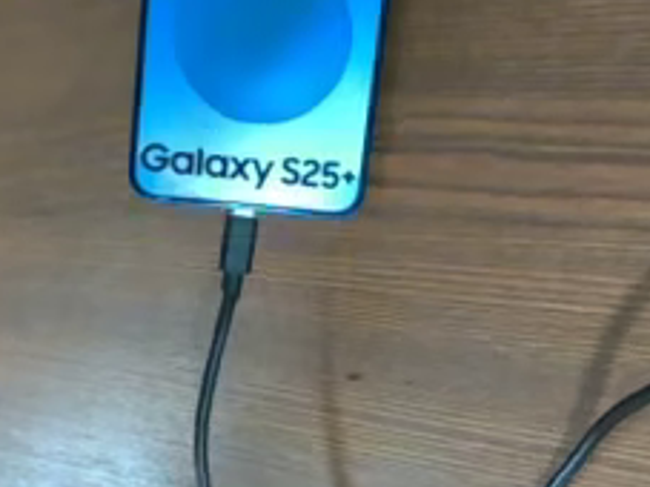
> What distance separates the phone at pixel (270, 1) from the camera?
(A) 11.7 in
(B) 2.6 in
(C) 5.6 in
(A)
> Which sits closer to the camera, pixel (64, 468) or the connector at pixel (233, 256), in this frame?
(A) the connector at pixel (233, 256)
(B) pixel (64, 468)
(A)
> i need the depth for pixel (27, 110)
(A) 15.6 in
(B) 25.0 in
(A)
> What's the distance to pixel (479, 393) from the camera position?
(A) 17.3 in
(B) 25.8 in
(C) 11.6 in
(C)
